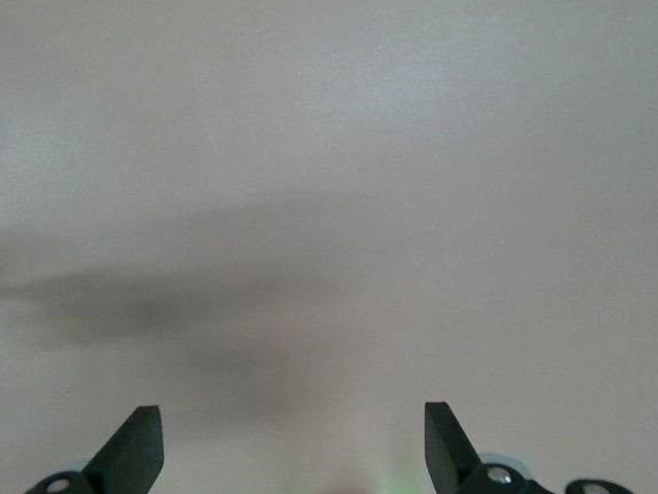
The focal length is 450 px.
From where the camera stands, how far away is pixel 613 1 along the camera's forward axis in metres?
0.527

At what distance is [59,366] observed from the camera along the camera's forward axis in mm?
643

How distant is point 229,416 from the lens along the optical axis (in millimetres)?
663

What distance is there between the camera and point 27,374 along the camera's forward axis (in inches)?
25.43

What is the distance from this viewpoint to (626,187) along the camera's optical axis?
0.580 m

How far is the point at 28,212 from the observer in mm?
588

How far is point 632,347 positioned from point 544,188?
273 millimetres

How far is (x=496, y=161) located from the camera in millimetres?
573

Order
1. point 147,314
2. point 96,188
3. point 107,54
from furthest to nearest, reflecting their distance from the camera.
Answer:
point 147,314 > point 96,188 > point 107,54

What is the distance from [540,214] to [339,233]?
0.872 feet

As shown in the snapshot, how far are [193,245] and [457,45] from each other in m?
0.420

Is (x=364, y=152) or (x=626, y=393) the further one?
(x=626, y=393)

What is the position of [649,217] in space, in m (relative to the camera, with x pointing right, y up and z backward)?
(0.423, 0.039, -0.590)

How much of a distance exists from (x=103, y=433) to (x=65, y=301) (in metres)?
0.215

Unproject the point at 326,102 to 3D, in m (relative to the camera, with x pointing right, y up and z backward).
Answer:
(-0.004, 0.180, -0.555)

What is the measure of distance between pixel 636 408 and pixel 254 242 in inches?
23.97

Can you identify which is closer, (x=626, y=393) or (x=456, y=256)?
(x=456, y=256)

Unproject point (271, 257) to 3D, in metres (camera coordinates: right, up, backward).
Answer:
(-0.077, -0.015, -0.604)

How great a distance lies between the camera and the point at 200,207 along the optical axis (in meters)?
0.587

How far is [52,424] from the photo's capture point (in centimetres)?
66.7

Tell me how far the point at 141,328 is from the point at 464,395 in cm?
47.7

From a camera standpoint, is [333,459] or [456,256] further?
[333,459]

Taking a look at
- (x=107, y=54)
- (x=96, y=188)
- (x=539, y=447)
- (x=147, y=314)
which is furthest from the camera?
(x=539, y=447)
